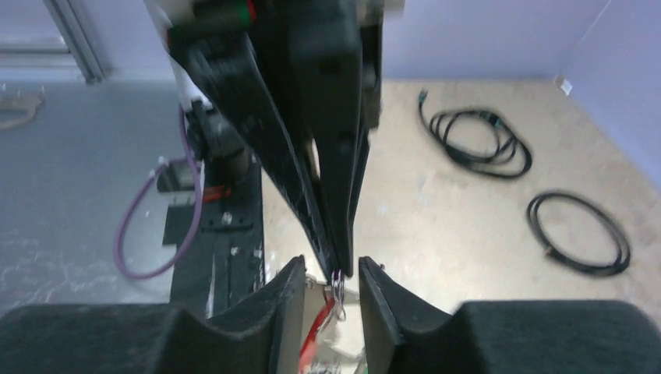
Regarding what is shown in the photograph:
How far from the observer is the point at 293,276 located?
11.2cm

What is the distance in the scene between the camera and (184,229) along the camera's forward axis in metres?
0.457

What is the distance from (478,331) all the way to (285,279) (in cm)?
8.1

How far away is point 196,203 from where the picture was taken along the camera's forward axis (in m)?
0.477

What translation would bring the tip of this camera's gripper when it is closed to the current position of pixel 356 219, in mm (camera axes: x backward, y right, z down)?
(-355, 31, 15)

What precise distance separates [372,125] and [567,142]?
0.662 meters

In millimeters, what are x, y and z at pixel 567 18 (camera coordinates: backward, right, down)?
(-727, 500, -377)

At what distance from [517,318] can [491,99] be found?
0.803 metres

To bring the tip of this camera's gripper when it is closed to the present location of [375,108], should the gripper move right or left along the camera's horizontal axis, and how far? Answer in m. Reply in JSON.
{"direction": "right", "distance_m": 0.021}

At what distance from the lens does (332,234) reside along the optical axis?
16.1cm

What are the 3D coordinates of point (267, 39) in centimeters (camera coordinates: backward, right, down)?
(-10.7, -2.2, -4.9)

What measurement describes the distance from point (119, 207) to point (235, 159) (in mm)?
174

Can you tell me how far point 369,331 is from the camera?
10.3 cm

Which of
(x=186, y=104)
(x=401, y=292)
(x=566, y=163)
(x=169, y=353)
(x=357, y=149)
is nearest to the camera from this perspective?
(x=169, y=353)

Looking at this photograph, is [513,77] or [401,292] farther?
[513,77]

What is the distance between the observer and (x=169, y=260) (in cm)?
42.5

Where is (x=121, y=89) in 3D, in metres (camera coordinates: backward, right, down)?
(-0.626, -0.402, -0.190)

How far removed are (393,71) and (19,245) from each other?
70.6 centimetres

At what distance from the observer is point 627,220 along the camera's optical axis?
557 mm

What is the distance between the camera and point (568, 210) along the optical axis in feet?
1.826

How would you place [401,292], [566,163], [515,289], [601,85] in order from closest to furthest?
1. [401,292]
2. [515,289]
3. [566,163]
4. [601,85]

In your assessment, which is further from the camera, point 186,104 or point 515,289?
point 515,289

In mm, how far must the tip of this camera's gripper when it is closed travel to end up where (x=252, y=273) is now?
315

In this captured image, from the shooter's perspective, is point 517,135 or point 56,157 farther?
point 517,135

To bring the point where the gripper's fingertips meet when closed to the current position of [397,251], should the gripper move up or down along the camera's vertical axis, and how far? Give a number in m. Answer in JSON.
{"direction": "down", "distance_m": 0.058}

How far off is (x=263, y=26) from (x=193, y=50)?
0.92 inches

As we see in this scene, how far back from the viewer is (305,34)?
10.1cm
